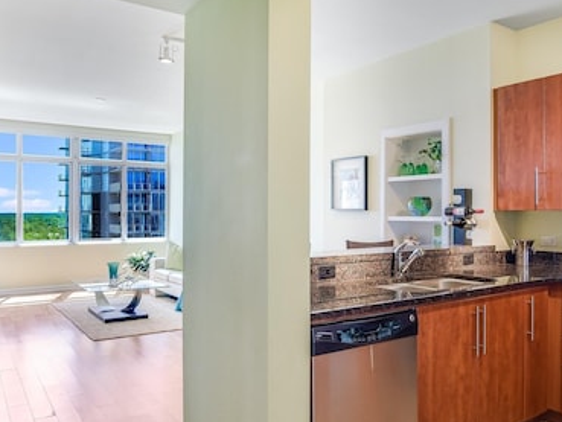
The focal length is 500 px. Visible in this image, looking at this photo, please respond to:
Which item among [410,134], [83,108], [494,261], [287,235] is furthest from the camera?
[83,108]

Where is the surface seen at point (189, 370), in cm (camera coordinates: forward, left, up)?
(249, 44, -78)

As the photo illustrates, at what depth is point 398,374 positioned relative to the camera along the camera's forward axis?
2198 mm

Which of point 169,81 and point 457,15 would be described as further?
point 169,81

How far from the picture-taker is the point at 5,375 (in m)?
4.23

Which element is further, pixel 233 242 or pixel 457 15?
pixel 457 15

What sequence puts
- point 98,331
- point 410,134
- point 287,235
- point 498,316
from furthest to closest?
point 98,331 → point 410,134 → point 498,316 → point 287,235

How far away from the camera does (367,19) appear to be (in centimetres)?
380

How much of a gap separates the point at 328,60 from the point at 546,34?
197cm

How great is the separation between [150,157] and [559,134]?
764 cm

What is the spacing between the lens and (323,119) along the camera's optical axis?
565 centimetres

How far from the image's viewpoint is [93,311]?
21.4 ft

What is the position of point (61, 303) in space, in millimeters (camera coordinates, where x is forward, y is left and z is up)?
(7222, 3048, -1298)

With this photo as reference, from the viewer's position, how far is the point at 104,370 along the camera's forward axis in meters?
4.28

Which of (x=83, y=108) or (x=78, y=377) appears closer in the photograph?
(x=78, y=377)

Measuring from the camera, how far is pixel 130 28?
4056 mm

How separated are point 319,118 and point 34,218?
5396 millimetres

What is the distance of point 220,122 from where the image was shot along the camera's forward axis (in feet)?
7.26

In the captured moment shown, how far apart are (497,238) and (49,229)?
737 cm

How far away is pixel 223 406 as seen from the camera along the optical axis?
7.12 feet

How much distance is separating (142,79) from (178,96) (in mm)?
811

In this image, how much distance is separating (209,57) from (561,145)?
2.47m

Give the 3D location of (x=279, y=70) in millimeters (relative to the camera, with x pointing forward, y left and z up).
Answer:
(1897, 1, 534)
